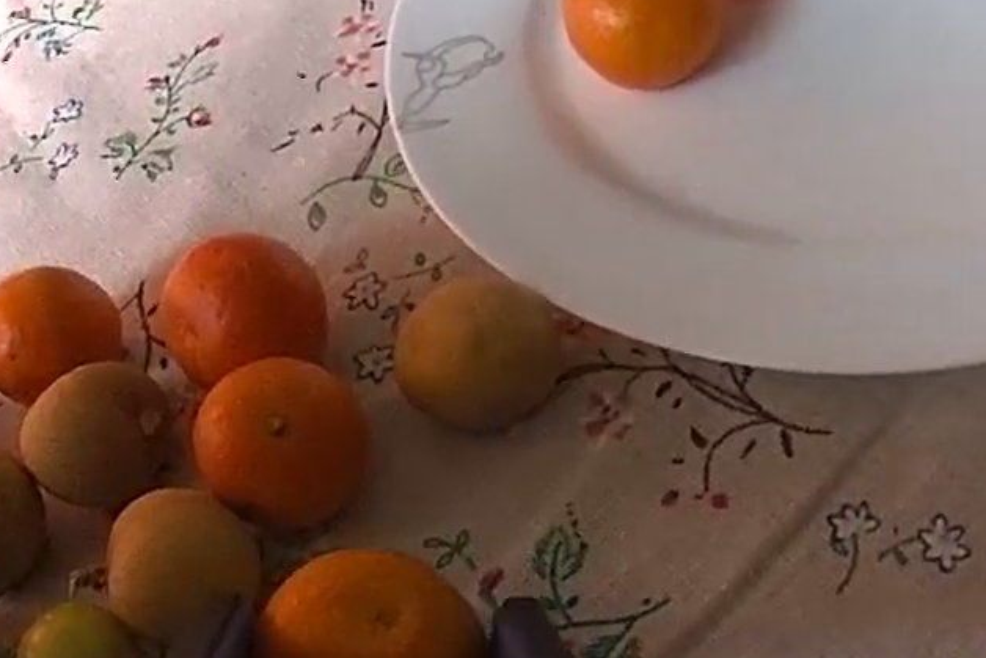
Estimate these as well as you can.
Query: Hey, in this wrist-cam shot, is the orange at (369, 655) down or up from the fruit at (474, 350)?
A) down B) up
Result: A
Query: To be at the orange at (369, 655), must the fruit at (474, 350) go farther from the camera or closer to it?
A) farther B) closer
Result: B
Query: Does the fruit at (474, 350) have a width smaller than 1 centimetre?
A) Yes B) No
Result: B
